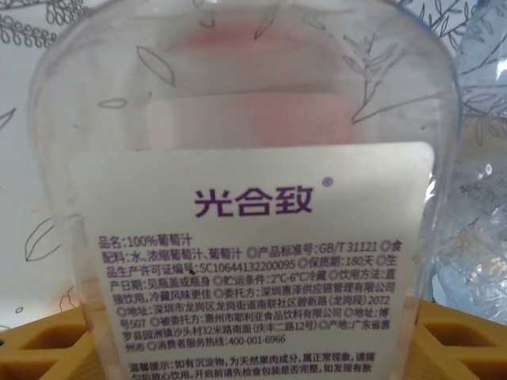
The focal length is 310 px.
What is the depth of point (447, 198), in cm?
9.8
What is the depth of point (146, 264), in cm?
5.3
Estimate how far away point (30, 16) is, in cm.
7.0
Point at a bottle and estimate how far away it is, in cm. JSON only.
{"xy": [245, 154], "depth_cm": 4.9}
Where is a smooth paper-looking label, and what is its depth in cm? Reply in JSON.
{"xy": [249, 263], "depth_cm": 5.3}
